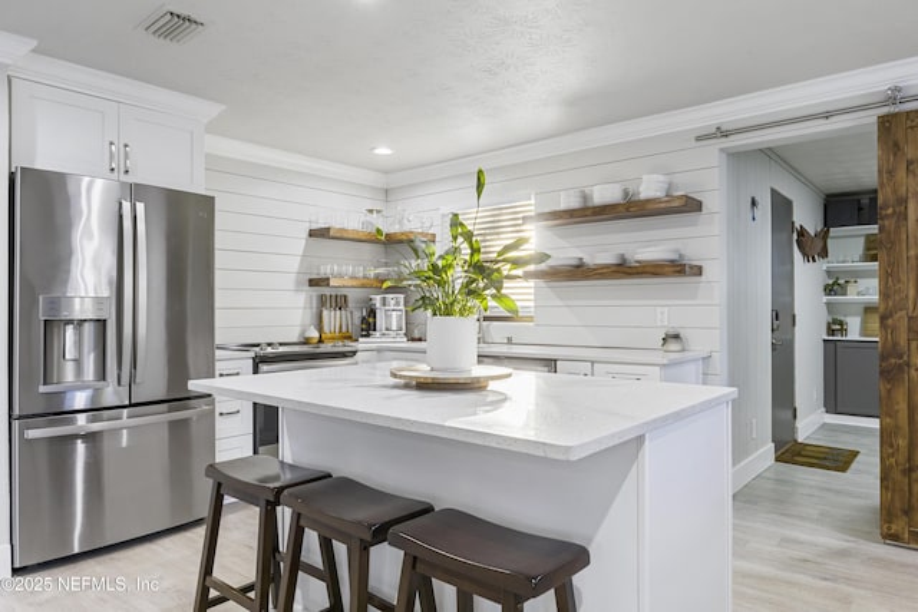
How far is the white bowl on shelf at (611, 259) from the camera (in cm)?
409.8
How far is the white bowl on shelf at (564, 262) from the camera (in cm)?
431.1
